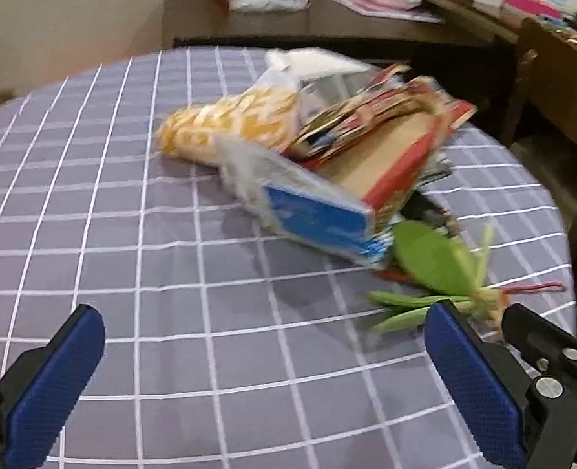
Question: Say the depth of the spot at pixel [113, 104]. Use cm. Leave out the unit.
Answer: 36.9

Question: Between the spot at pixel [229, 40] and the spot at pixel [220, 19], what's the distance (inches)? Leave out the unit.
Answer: 5.4

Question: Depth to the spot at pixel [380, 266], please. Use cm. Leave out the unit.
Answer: 25.2

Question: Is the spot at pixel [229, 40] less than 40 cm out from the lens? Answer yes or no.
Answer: no

